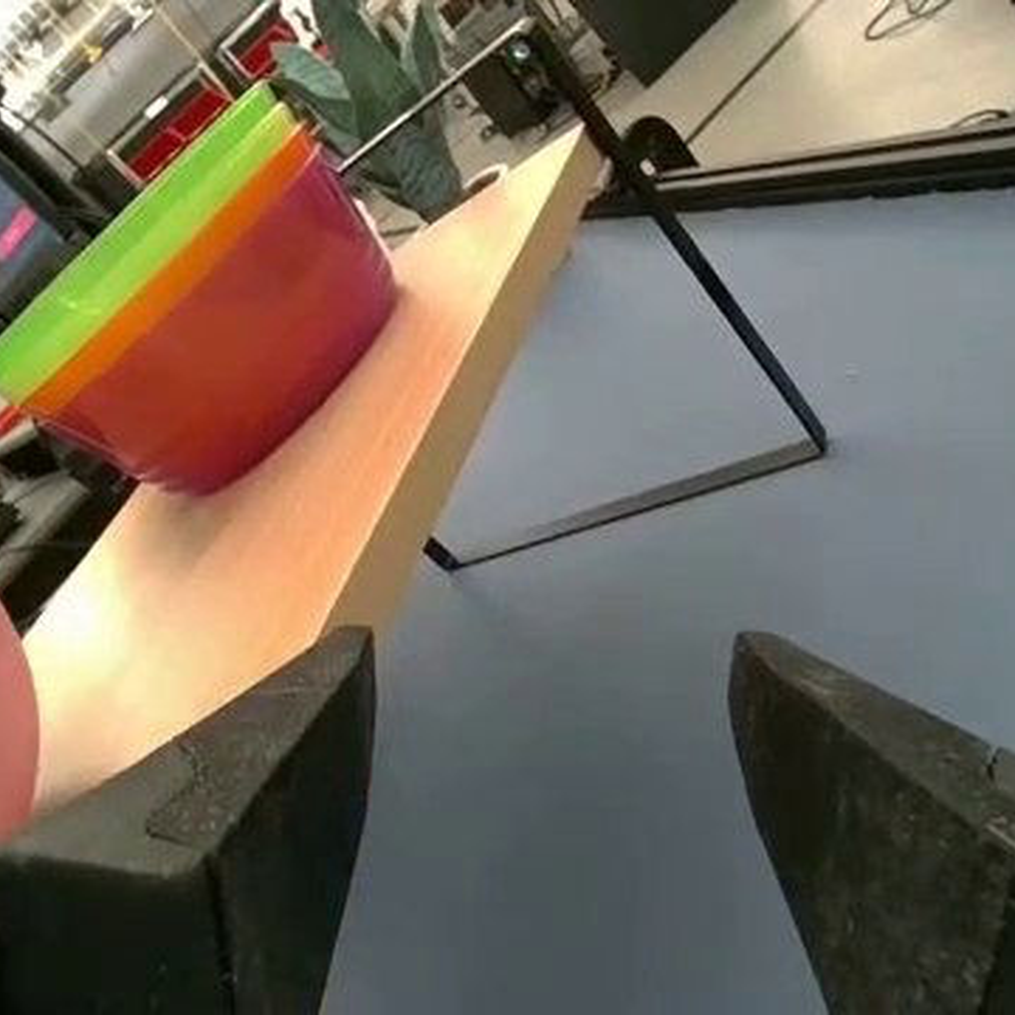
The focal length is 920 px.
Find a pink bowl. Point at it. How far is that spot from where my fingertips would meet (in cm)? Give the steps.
Where the fingertips would meet: pixel (563, 668), depth ~ 10.9 cm
Pink bowl: pixel (215, 384), depth ~ 23.4 cm
Forward = object depth - fingertip depth = 23.4 - 10.9 = 12.5 cm
Right of the fingertips ~ -7.7 cm
Down from the fingertips ~ -5.1 cm
Distance = sqrt(forward**2 + right**2 + down**2) = sqrt(12.5**2 + (-7.7)**2 + (-5.1)**2) = 15.5 cm
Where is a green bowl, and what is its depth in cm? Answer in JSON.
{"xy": [226, 153], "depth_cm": 23.0}
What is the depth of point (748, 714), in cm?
9.9
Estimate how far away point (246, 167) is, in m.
0.227
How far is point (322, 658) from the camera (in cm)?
9.6
